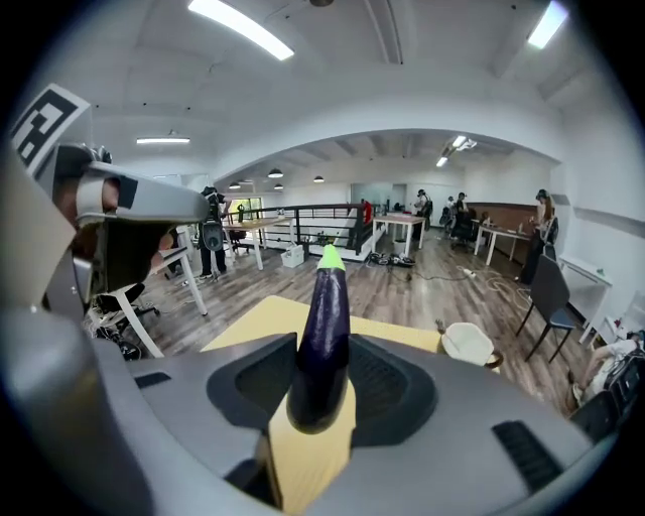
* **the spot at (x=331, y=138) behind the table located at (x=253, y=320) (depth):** 1.94 metres
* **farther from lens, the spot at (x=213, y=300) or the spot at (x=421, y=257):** The spot at (x=421, y=257)
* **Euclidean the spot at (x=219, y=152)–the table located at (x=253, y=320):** 5.83 metres
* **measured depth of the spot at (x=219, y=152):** 3.69 metres
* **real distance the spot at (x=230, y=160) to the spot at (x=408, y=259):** 5.23 metres
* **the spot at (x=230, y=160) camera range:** 3.55 metres
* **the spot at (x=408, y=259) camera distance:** 2.48 metres
